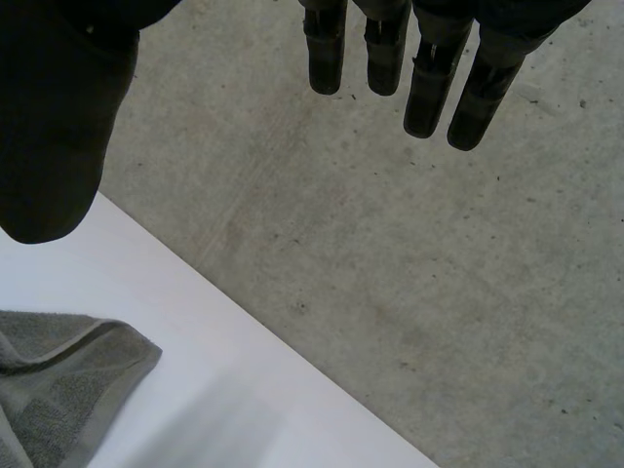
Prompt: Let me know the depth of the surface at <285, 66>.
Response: Approximately 663 mm.

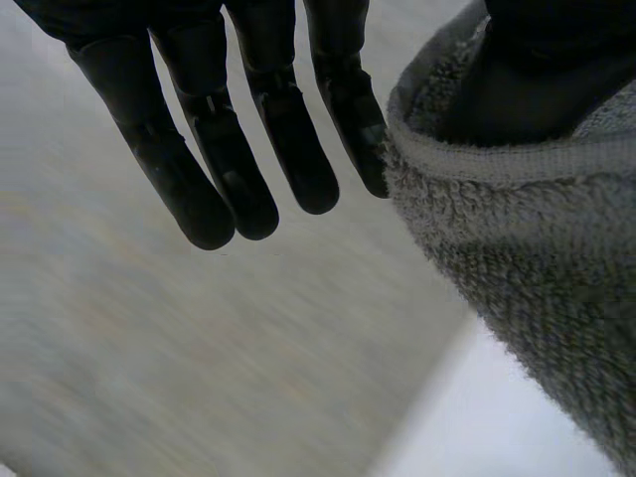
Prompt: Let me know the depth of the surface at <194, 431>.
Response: Approximately 485 mm.

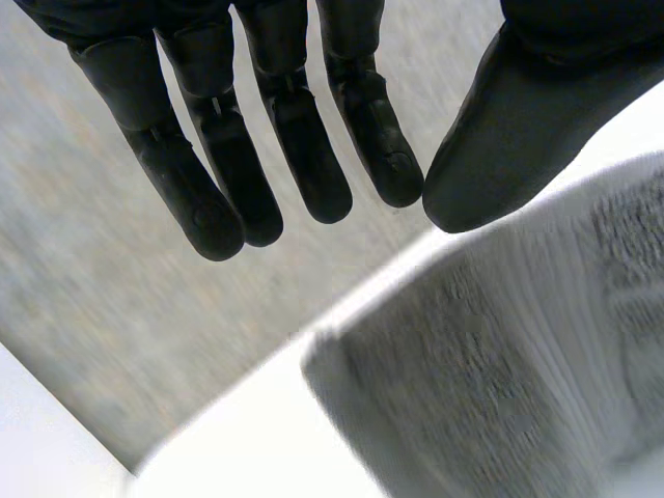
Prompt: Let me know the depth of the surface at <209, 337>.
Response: Approximately 657 mm.

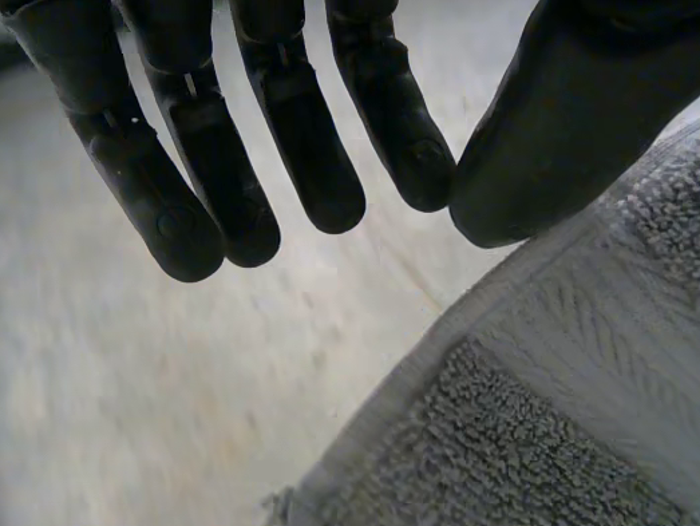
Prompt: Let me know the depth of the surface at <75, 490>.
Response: Approximately 556 mm.

